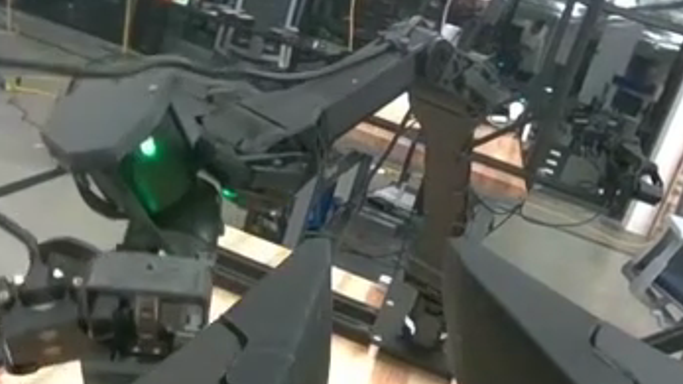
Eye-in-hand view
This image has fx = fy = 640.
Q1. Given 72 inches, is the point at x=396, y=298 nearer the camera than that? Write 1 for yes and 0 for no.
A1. 1

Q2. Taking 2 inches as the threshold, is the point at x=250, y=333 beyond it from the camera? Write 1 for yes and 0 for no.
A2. 1

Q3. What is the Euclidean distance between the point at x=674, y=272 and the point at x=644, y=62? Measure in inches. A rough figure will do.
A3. 111

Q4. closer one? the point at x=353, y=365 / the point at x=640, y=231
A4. point at x=353, y=365

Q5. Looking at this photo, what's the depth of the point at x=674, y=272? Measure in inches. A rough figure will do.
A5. 100

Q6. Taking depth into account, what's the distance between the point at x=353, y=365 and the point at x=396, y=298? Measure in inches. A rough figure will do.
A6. 5

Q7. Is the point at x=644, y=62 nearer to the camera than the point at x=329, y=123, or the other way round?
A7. point at x=329, y=123

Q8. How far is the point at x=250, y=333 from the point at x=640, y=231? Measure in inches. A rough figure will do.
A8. 205

